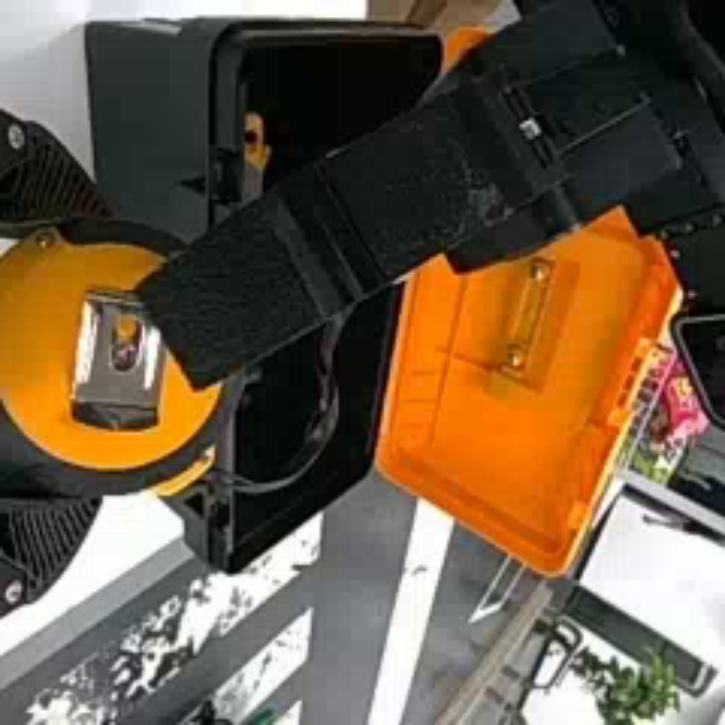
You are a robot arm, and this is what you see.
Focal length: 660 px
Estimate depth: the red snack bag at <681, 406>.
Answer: around 0.968m
